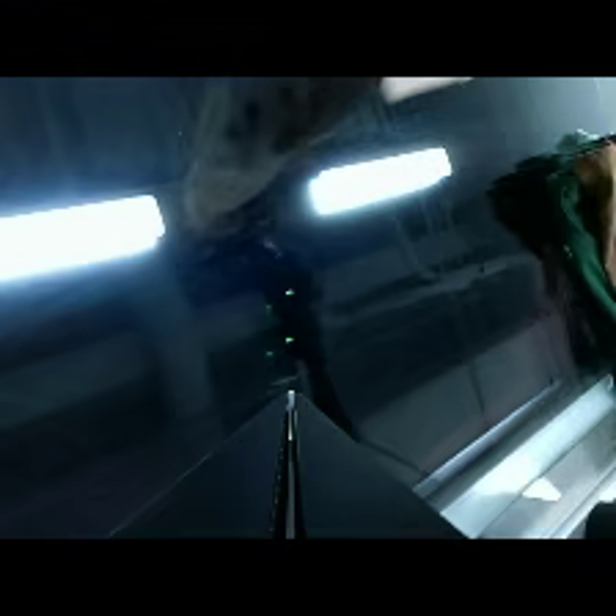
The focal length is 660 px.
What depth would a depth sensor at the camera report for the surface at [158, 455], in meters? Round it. 0.43
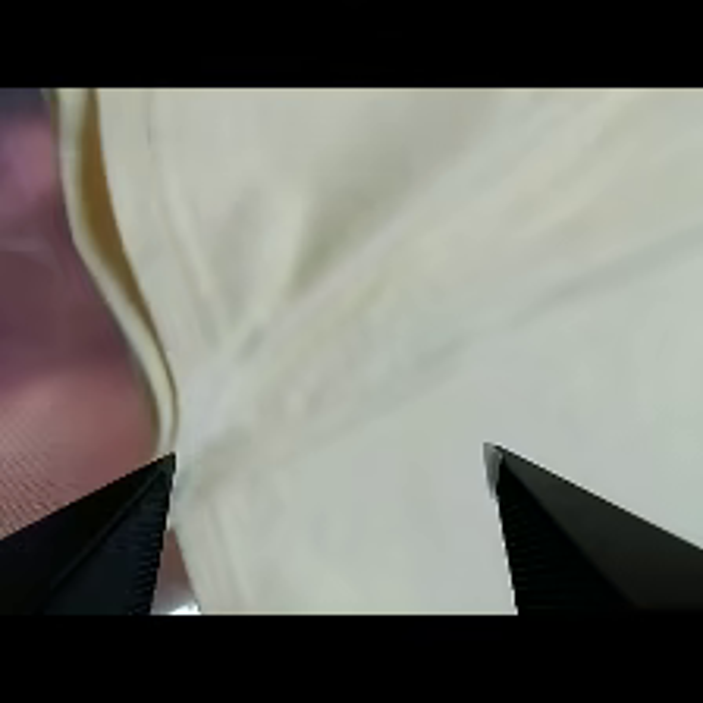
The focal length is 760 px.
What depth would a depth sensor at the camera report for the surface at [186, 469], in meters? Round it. 0.25
